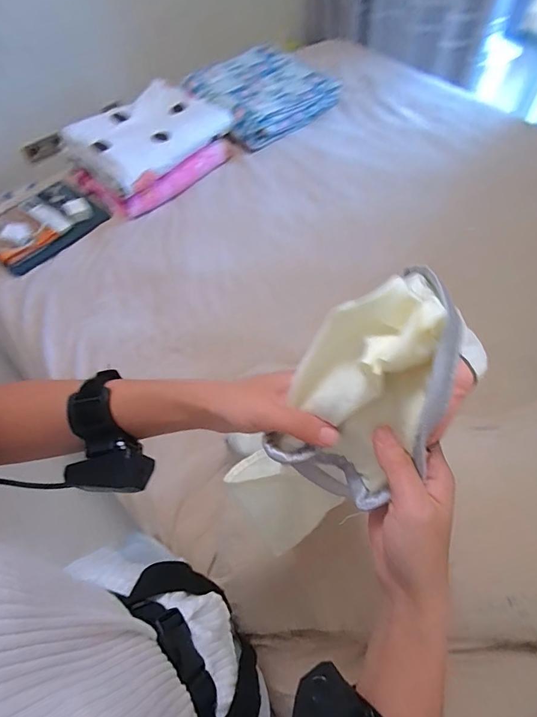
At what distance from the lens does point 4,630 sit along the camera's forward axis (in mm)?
198

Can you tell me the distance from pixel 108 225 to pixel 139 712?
129.6 centimetres

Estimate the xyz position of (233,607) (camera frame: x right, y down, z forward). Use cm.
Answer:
(-5.7, 42.1, 66.0)

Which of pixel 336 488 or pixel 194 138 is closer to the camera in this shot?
pixel 336 488

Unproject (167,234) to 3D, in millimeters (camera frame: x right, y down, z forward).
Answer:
(-296, -362, 1258)

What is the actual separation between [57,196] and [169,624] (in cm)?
132.4

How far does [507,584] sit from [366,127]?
142.8 cm

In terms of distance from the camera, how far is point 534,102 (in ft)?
6.085

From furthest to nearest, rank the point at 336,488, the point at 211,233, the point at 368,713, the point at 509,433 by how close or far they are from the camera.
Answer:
the point at 211,233 > the point at 509,433 > the point at 336,488 > the point at 368,713

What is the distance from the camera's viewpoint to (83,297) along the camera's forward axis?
3.742 ft

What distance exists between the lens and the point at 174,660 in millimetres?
321

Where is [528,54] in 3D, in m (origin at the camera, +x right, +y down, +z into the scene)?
(1.367, -1.572, 2.132)

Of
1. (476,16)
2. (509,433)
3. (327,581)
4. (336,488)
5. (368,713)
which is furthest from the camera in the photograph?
(476,16)

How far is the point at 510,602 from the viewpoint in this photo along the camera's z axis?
59.8 cm

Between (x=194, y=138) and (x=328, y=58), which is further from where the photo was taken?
(x=328, y=58)

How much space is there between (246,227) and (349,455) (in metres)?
1.046

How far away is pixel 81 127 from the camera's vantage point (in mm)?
1356

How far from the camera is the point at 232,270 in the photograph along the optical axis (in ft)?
3.877

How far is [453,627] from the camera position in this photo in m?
0.602

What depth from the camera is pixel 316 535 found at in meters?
0.644

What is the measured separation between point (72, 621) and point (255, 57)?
1835 millimetres

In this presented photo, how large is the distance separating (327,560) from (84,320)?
84.8 cm

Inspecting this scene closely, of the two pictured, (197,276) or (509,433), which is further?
(197,276)
